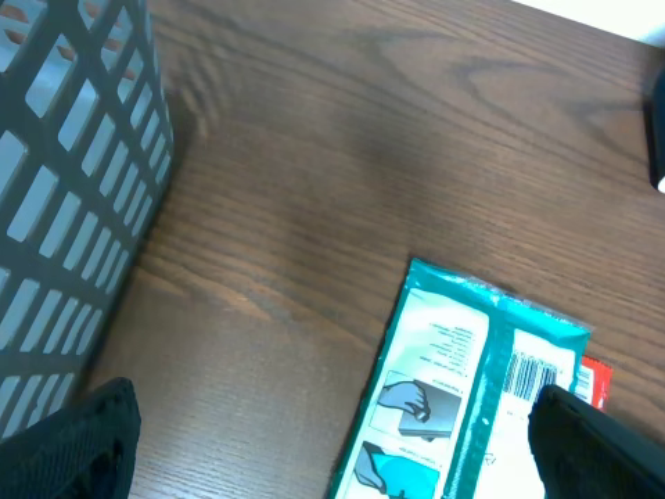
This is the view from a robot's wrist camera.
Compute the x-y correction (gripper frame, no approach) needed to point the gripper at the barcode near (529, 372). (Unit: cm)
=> Go 12.9 cm right and 13.7 cm down.
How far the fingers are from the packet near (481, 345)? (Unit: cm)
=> Approximately 23.6 cm.
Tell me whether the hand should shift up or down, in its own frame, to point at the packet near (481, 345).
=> Move down.
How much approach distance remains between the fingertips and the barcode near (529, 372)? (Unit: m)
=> Close to 0.168 m.
